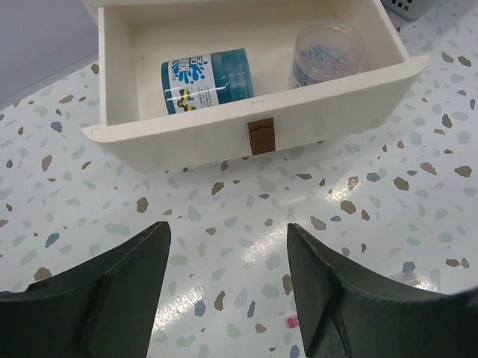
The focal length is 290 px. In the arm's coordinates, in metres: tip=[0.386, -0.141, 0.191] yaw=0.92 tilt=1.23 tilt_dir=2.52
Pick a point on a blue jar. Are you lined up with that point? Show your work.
Blue jar: pixel (203, 81)
Going straight down, the gripper lands at: (247, 266)
Error right in the picture ~ -0.027 m
Error up in the picture ~ 0.131 m
Picture right, in the arm's axes = (cos(yaw), sin(yaw)) = (cos(0.92), sin(0.92)) = (0.606, 0.796)
Picture up, in the arm's axes = (-sin(yaw), cos(yaw)) = (-0.796, 0.606)
Move = error right * picture right + error up * picture up = -0.027 * (0.606, 0.796) + 0.131 * (-0.796, 0.606) = (-0.121, 0.058) m
Target = tip + move = (0.386, -0.141) + (-0.121, 0.058) = (0.265, -0.083) m
Distance to move = sqrt((-0.121)**2 + 0.058**2) = 0.134 m
Lined up (within 0.02 m)? 0.134 >= 0.02, so no
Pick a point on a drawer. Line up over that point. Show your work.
Drawer: pixel (145, 33)
Going straight down, the gripper lands at: (247, 266)
Error right in the picture ~ -0.105 m
Error up in the picture ~ 0.239 m
Picture right, in the arm's axes = (cos(yaw), sin(yaw)) = (cos(0.92), sin(0.92)) = (0.606, 0.796)
Picture up, in the arm's axes = (-sin(yaw), cos(yaw)) = (-0.796, 0.606)
Move = error right * picture right + error up * picture up = -0.105 * (0.606, 0.796) + 0.239 * (-0.796, 0.606) = (-0.254, 0.061) m
Target = tip + move = (0.386, -0.141) + (-0.254, 0.061) = (0.132, -0.080) m
Distance to move = sqrt((-0.254)**2 + 0.061**2) = 0.261 m
Lined up already (within 0.02 m)? 0.261 >= 0.02, so no
